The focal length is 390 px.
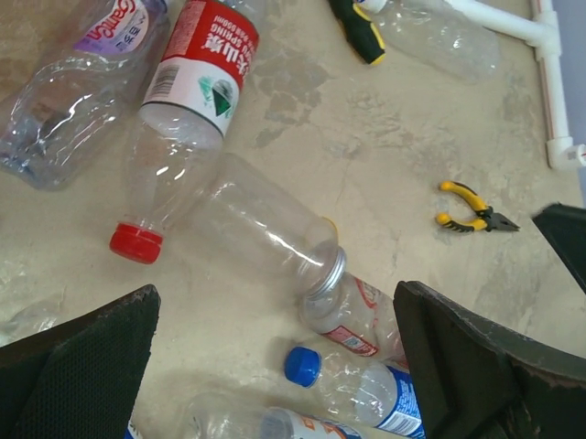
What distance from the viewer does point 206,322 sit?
1.054 ft

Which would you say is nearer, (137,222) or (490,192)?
(137,222)

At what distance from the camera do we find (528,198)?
1.834 feet

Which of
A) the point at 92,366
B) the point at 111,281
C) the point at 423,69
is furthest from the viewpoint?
the point at 423,69

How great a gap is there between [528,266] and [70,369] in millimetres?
600

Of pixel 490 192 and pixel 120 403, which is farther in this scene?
pixel 490 192

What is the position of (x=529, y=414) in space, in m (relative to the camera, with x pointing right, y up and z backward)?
(0.044, -0.037, -0.071)

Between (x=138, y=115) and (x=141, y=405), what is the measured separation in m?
0.21

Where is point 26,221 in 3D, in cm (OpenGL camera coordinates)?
(-18.1, -0.2, -27.0)

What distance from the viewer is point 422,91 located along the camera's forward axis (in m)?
0.47

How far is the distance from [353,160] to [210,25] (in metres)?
0.19

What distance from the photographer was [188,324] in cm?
31.4

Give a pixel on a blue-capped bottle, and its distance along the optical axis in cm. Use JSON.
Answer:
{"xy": [351, 385], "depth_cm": 33.7}

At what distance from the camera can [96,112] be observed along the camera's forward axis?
0.869ft

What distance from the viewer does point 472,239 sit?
1.608 feet

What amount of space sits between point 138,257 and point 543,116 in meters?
0.62

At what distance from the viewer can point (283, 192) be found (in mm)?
304

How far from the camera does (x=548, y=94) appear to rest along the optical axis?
0.58 meters
